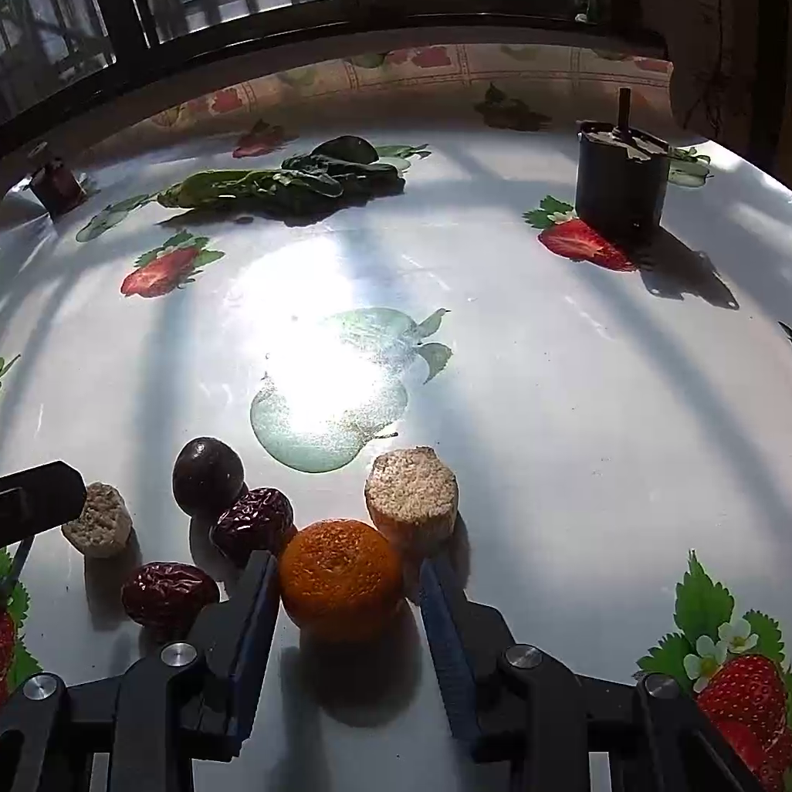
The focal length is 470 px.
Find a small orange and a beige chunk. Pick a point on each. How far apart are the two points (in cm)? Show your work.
Small orange: at (342, 582), depth ≈ 10.5 cm
Beige chunk: at (102, 529), depth ≈ 13.9 cm
Offset in the image plane ≈ 7.9 cm
Depth offset = 13.9 − 10.5 = 3.4 cm
Distance = √(offset in the image plane² + depth offset²) = √(7.9² + 3.4²) = 8.6 cm
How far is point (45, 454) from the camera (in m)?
0.19
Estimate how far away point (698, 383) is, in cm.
15.5
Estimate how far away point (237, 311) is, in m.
0.23
